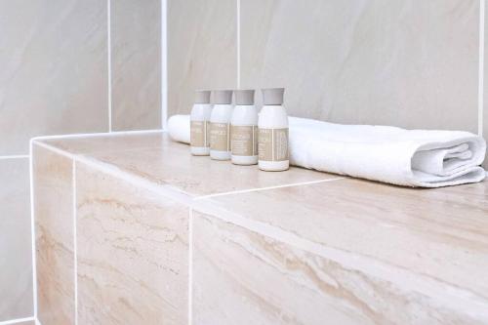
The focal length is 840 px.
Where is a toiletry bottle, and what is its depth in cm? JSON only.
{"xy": [272, 132], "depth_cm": 95.2}
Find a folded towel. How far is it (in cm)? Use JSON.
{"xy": [380, 153], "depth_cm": 86.8}
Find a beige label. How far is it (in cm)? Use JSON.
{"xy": [272, 144], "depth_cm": 95.1}
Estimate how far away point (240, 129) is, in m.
1.001
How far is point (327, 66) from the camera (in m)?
1.106
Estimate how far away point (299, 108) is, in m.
1.165
